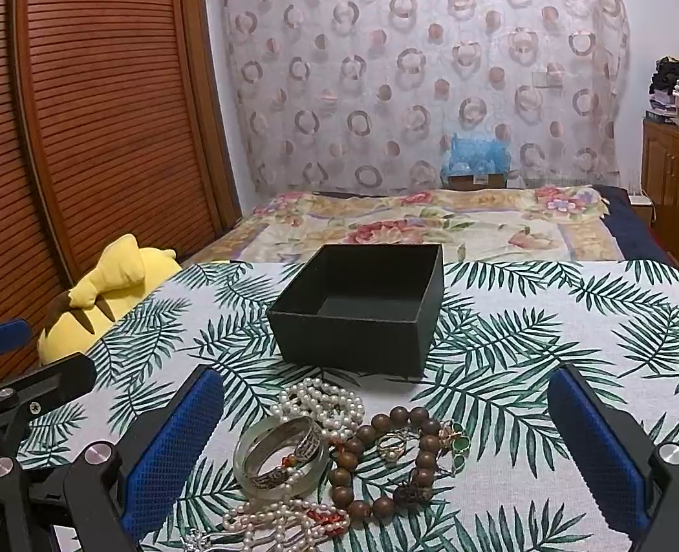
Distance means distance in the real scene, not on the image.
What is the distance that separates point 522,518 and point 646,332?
212mm

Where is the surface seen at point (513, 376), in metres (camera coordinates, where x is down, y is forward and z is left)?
(0.080, 0.284, -0.134)

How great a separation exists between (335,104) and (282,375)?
2057 millimetres

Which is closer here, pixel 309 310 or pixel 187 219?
pixel 309 310

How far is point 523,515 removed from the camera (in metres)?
0.18

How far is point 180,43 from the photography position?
1.22m

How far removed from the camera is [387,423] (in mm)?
263

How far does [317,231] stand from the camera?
142.6cm

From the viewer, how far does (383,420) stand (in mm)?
264

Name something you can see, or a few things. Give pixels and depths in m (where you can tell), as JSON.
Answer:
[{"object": "floral quilt", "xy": [421, 224], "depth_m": 1.315}, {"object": "brown wood-bead bracelet", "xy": [388, 462]}, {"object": "slatted wardrobe", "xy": [64, 80], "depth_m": 0.801}, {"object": "palm-leaf cloth", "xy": [518, 404], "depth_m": 0.259}, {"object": "pearl necklace", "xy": [323, 404]}]

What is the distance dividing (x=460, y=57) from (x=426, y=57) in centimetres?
18.0

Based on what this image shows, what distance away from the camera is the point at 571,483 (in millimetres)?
190

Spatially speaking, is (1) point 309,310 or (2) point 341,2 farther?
(2) point 341,2

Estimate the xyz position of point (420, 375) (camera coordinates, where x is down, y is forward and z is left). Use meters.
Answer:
(0.079, 0.306, -0.063)

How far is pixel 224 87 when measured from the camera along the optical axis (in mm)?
2249

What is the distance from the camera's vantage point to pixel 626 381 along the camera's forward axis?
0.789ft

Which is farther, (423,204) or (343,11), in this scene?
(343,11)

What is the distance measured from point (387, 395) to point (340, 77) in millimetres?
2101
